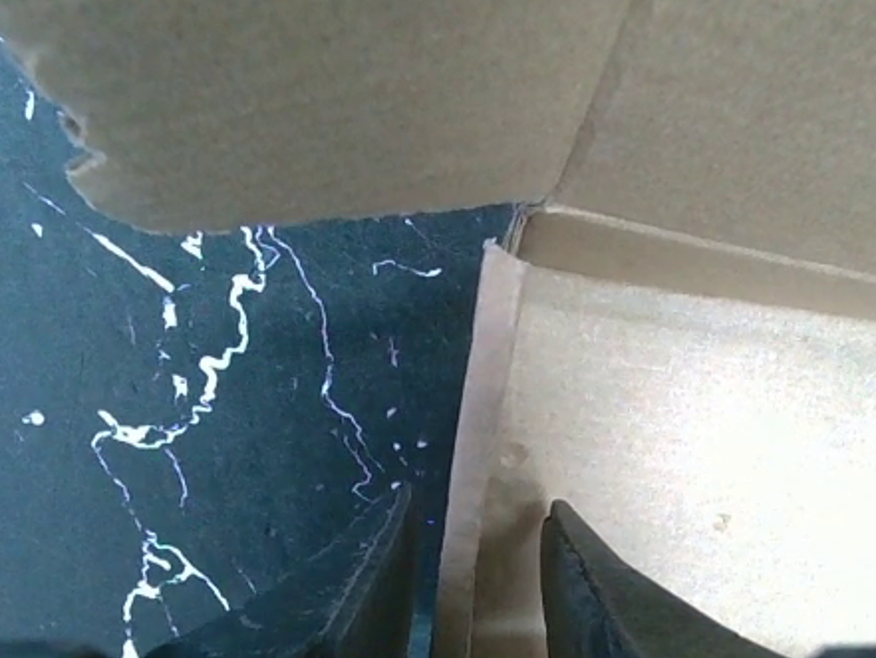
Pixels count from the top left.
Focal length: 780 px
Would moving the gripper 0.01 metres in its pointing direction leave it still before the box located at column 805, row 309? yes
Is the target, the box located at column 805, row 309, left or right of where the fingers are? right
